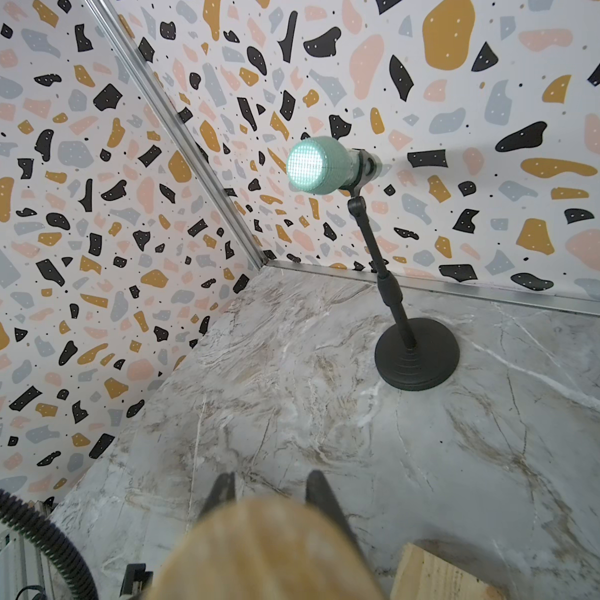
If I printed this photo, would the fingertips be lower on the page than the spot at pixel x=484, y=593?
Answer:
No
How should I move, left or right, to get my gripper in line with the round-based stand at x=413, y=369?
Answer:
Right
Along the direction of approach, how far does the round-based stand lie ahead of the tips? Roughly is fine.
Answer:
315 millimetres
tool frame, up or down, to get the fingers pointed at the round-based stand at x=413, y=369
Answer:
Down
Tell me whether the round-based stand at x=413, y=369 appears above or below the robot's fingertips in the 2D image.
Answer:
Above
